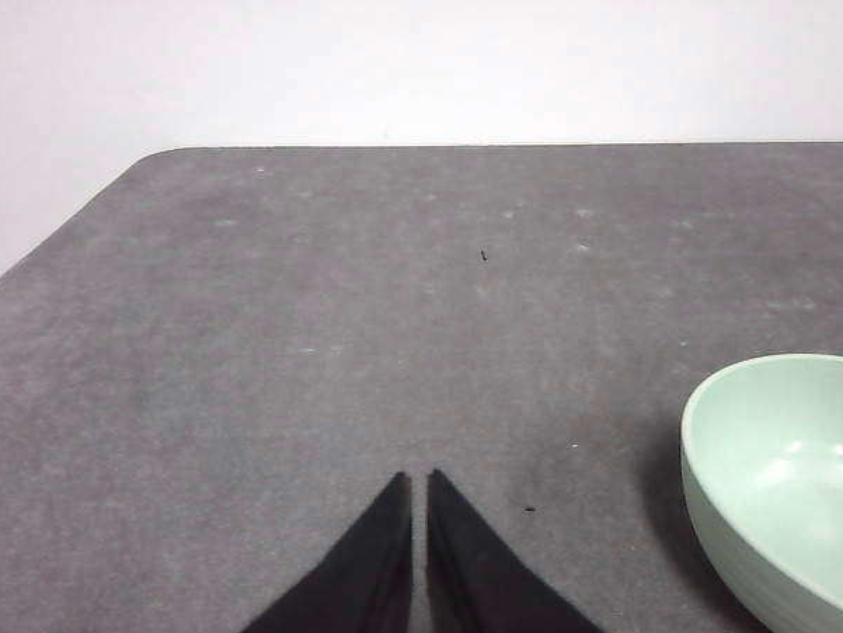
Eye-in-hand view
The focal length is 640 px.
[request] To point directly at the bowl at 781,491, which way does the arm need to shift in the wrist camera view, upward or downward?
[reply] down
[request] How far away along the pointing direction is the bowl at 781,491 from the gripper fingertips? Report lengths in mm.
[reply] 125 mm
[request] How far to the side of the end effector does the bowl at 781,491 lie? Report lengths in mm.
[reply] 151 mm right
